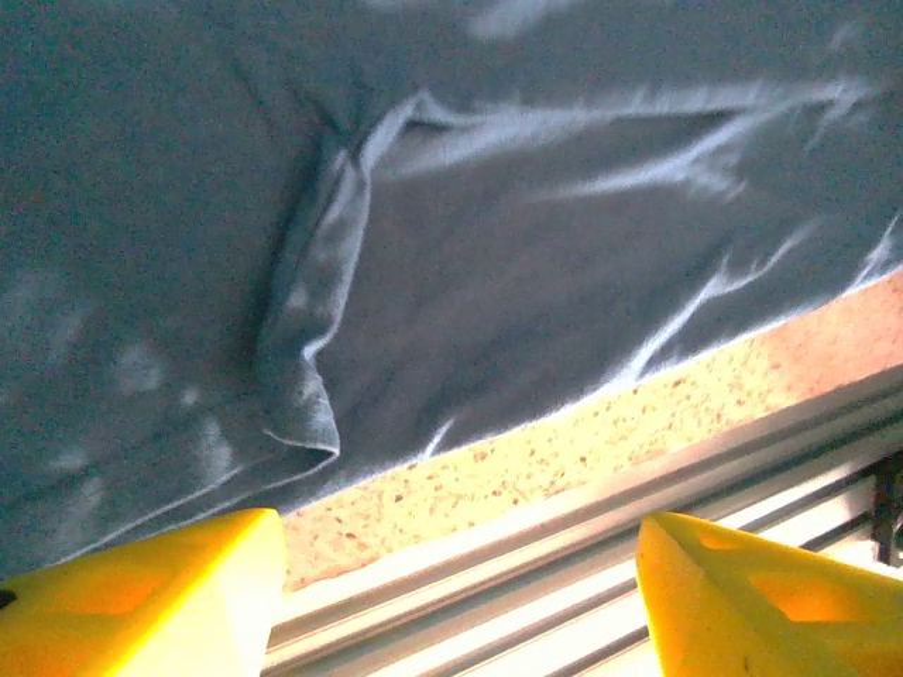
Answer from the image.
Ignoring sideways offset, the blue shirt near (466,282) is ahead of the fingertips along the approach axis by 10.6 centimetres.
